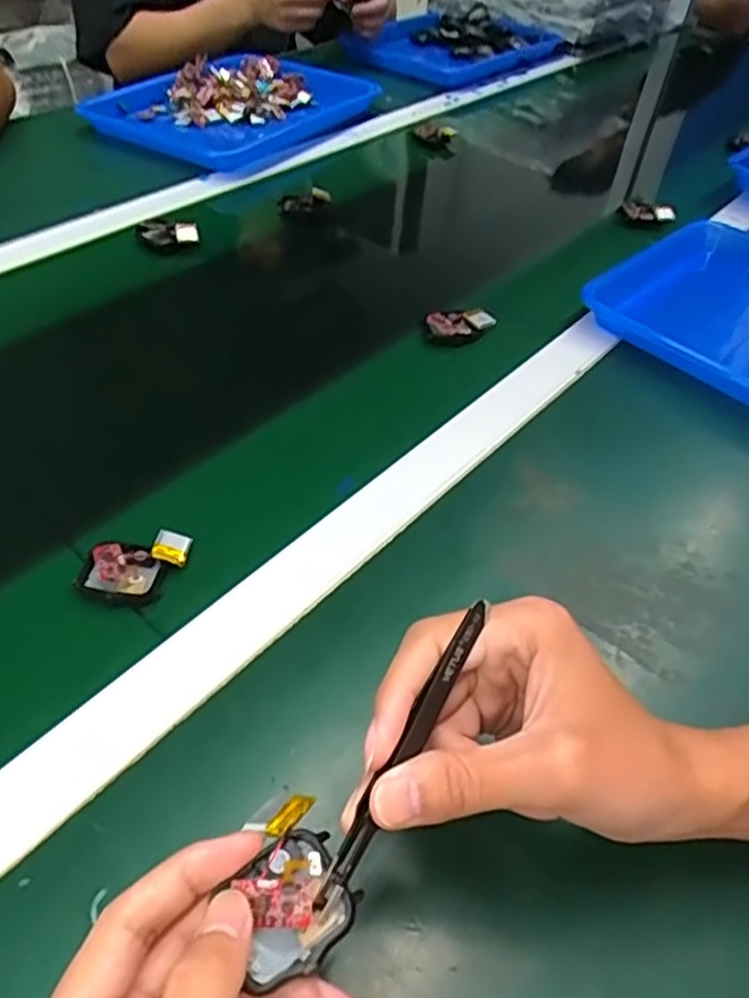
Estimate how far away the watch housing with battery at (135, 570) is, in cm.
39.6
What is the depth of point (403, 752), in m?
0.240
